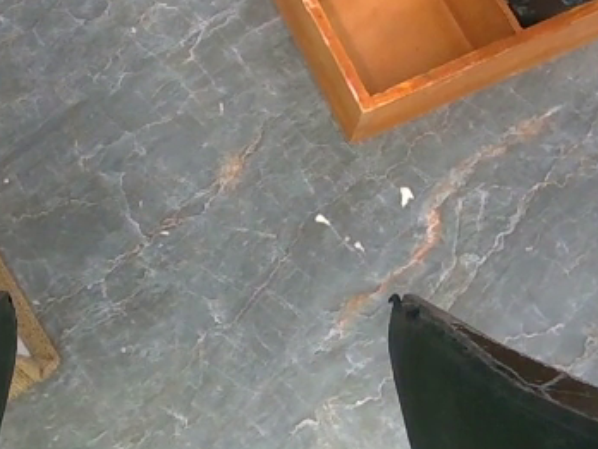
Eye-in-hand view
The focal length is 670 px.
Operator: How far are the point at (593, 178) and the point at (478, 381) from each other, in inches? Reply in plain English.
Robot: Looks like 12.5 in.
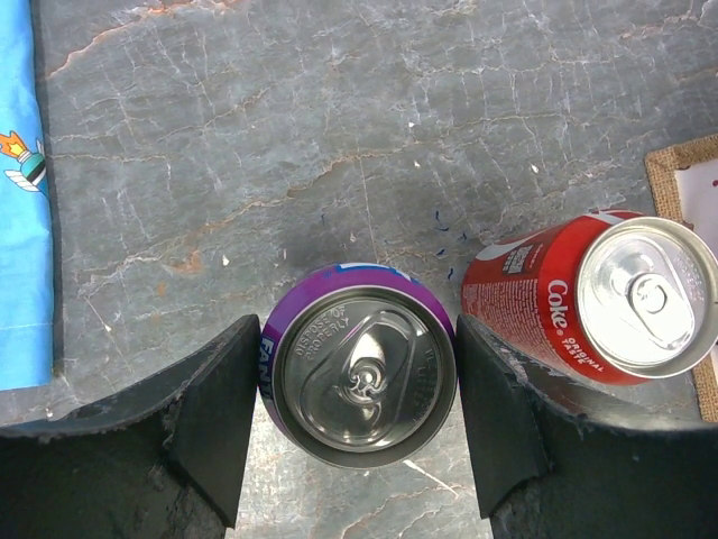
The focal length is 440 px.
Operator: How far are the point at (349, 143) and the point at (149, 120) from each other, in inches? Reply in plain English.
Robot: Looks like 4.5 in.
